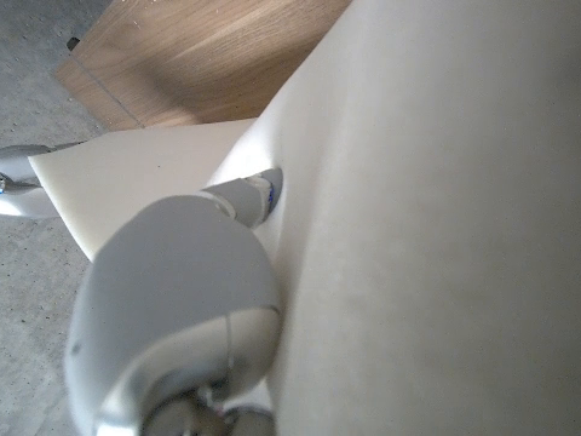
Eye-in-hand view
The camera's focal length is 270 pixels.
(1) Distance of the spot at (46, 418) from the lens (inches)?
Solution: 31.8 in.
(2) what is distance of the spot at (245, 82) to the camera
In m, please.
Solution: 0.473 m.
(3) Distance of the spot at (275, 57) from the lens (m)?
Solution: 0.405 m.
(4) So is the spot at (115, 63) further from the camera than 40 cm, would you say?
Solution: Yes.
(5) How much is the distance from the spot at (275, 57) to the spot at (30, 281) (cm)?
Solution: 93.0 cm.
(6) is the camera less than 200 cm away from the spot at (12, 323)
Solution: Yes.
